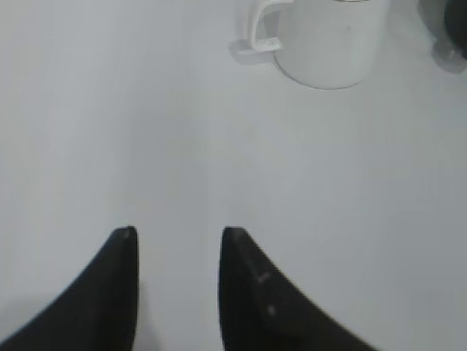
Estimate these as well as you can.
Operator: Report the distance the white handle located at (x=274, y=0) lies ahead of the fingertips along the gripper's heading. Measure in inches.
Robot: 11.6 inches
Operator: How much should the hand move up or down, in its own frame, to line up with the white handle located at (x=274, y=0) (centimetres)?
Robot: 3.9 centimetres up
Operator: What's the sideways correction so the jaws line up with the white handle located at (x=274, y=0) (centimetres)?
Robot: 8.4 centimetres to the right
